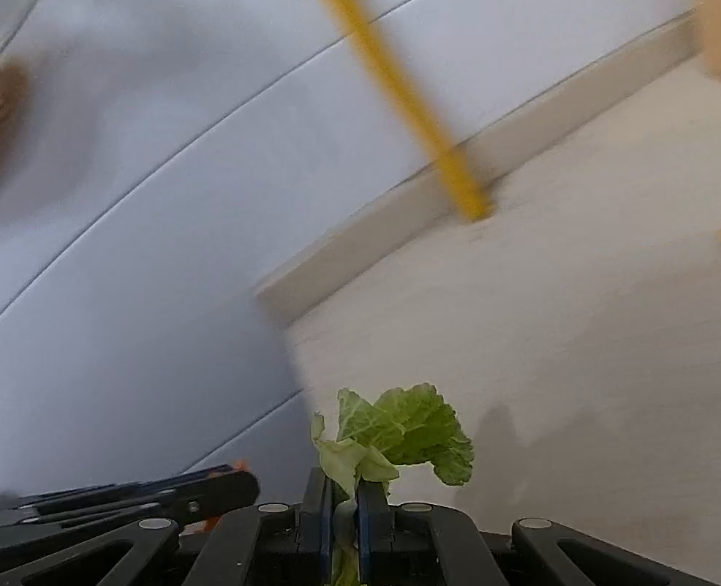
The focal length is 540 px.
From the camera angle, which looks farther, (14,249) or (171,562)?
(14,249)

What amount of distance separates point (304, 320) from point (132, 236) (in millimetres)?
163

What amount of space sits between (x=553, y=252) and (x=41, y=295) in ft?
1.352

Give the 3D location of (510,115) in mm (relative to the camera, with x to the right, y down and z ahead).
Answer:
(131, -160, 448)

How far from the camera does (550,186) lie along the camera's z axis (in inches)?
16.23

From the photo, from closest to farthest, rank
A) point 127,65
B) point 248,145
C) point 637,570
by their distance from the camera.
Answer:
point 637,570
point 127,65
point 248,145

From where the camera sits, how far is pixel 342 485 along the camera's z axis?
12.1 centimetres

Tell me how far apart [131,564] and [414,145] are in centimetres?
41.6

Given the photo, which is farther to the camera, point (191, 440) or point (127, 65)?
point (191, 440)

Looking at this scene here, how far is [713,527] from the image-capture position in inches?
6.87

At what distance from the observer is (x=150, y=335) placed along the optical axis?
457 millimetres

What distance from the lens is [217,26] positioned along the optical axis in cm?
35.8

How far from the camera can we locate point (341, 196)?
0.448 m

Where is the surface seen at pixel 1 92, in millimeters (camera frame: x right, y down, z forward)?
(-256, -155, 309)

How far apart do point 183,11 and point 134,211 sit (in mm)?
164

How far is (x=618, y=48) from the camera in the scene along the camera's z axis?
0.444 meters

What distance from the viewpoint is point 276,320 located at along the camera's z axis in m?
0.469

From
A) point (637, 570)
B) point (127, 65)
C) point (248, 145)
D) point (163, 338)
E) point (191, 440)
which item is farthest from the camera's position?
point (191, 440)

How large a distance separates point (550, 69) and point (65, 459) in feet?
2.013

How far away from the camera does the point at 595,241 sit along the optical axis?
34.0cm

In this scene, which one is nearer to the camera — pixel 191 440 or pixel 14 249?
pixel 14 249

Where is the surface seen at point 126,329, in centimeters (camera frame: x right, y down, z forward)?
(-20.8, 2.9, 44.8)

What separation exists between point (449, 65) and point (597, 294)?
23.2 centimetres
